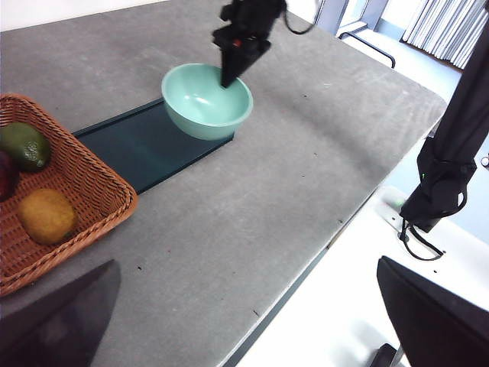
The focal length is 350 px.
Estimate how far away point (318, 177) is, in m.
0.632
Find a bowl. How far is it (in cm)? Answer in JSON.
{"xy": [207, 100], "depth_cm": 61.5}
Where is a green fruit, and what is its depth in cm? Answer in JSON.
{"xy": [24, 146], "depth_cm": 46.4}
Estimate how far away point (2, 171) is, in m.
0.432
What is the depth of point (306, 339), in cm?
42.9
